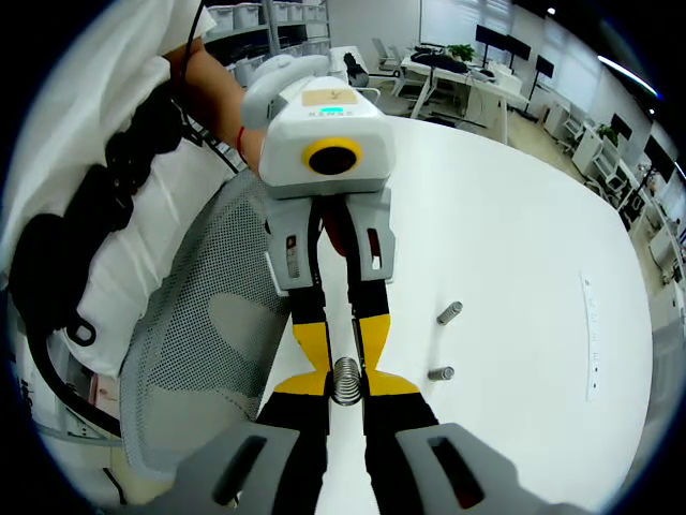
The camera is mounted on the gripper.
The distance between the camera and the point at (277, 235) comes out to 14.0 cm.
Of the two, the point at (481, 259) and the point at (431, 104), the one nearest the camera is the point at (481, 259).
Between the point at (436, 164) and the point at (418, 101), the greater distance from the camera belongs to the point at (418, 101).
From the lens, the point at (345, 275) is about 33.9 cm away.
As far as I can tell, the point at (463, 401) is 23.3 cm from the camera.
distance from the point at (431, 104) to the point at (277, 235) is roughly 290.2 cm
